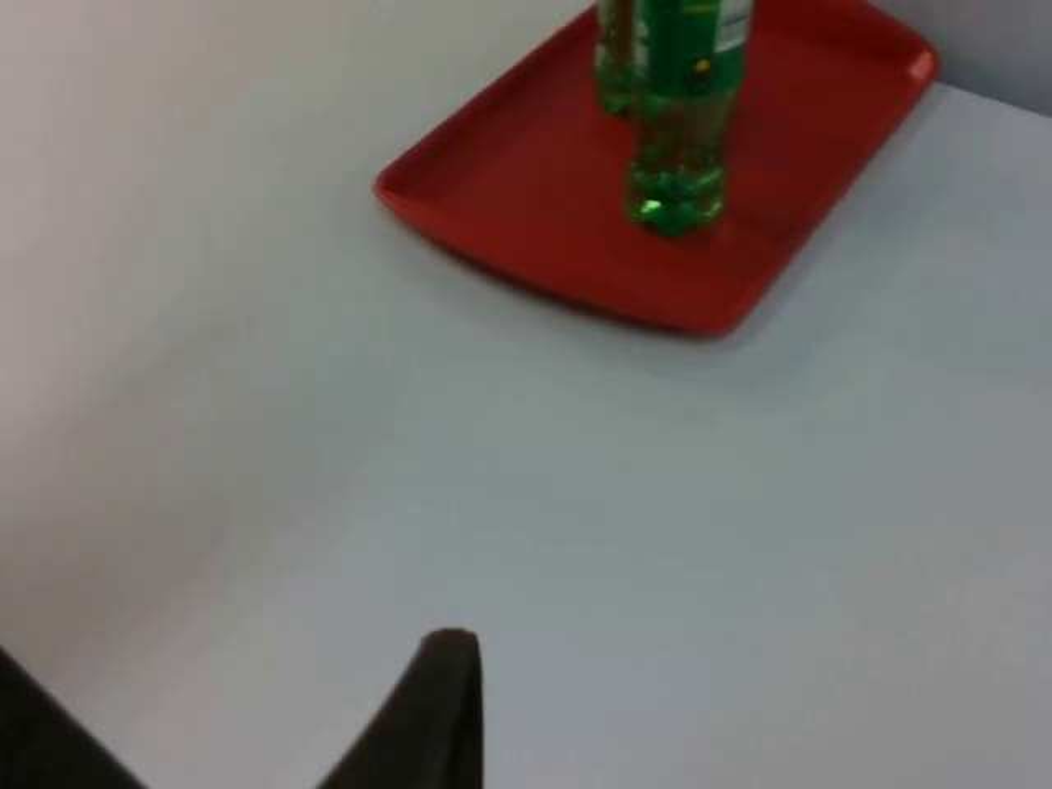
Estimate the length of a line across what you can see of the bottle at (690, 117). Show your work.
Actual size ≈ 5.2 cm
Endpoints: (636, 115), (729, 119)
Size in the image = √((729 − 636)² + (119 − 115)²) = 93 px
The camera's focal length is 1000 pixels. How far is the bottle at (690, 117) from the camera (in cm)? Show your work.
Distance = focal length × actual size ÷ size in the image = 1000 × 5.2 ÷ 93 = 55.9 cm
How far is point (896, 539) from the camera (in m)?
0.461
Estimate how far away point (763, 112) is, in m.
0.682
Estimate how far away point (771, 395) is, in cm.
52.2
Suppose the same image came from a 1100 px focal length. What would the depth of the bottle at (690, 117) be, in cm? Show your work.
Distance = focal length × actual size ÷ size in the image = 1100 × 5.2 ÷ 93 = 61.5 cm
